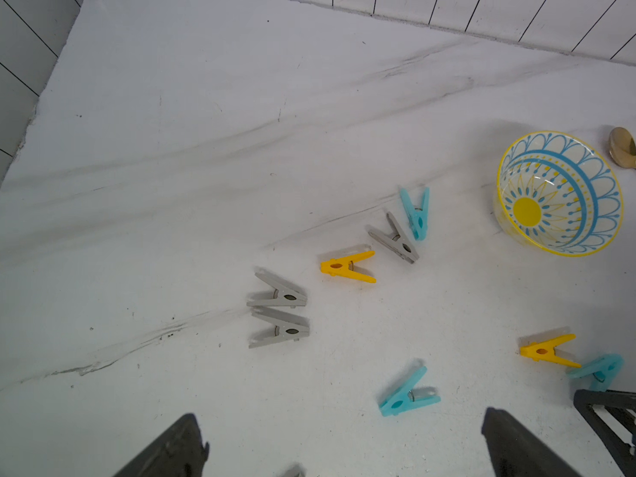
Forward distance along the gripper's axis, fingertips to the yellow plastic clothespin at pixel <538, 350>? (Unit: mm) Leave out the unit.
154
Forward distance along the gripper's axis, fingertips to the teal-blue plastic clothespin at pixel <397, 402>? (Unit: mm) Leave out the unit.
117
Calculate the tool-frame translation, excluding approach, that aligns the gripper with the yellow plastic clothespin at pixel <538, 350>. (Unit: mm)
right 200 / down 115
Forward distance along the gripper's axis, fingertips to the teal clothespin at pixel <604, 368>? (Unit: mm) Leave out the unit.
146
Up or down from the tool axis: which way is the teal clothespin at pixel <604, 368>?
down
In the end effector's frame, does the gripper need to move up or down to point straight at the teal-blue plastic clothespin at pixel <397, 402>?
down
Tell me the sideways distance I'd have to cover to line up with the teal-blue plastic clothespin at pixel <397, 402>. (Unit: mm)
right 57
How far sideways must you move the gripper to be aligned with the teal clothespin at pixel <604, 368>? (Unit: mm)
right 265
